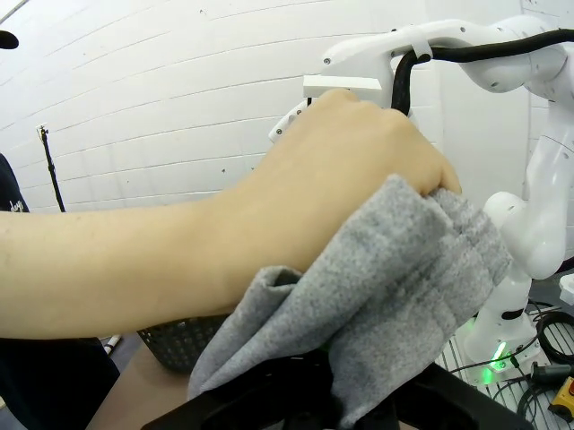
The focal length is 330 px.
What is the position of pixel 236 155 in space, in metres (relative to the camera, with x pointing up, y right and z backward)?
(0.346, -0.271, -1.716)

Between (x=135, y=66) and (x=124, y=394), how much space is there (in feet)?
5.71

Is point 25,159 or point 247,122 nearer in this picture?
point 247,122

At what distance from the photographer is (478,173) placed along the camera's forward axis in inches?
61.19

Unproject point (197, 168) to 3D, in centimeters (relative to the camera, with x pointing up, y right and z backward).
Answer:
(28.6, -50.2, -177.4)

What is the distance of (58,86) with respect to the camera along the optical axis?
5.576 feet

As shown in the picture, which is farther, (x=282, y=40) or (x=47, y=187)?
(x=47, y=187)

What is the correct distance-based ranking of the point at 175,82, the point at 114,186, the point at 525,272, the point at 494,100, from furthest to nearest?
the point at 114,186 > the point at 175,82 > the point at 494,100 > the point at 525,272

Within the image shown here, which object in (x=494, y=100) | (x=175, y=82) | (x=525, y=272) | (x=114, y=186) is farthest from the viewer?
(x=114, y=186)

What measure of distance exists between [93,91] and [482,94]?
7.431 feet

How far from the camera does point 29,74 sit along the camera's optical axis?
5.517ft

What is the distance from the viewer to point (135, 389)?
537 millimetres

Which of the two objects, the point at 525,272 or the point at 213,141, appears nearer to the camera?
the point at 525,272

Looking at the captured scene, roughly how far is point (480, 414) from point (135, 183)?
2079 millimetres

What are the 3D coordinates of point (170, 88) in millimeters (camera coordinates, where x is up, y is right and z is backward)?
(734, -647, -1633)

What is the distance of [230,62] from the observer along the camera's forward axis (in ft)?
5.09

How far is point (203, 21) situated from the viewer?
4.861 feet

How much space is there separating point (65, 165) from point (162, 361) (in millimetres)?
2013

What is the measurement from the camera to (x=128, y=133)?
1.76 m

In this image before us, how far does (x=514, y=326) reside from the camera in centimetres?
57.3

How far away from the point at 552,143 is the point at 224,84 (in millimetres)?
1530

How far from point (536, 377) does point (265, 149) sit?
1.54 m

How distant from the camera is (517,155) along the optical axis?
1471mm
